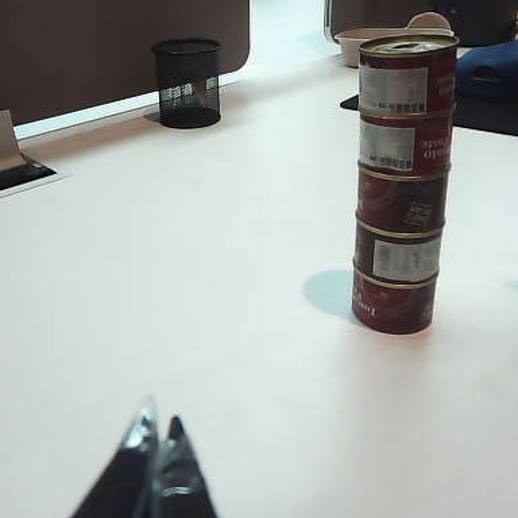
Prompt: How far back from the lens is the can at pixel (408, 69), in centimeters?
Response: 32.3 centimeters.

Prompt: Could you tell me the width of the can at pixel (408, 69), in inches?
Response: Something like 1.9 inches.

